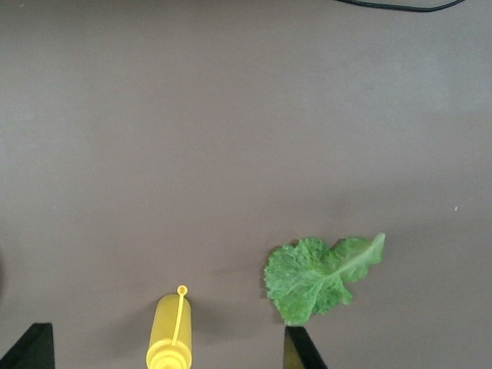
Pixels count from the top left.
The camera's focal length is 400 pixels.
To end up at the yellow squeeze bottle, should the green lettuce leaf be nudged left or right?
Answer: left
Along the gripper's pointing axis, does a displacement of 400mm bring the fingertips beyond the plane level with the yellow squeeze bottle? Return a boolean.
Answer: true
Based on this camera view, which vertical direction (up or down) moves the gripper away from the yellow squeeze bottle?
Answer: up
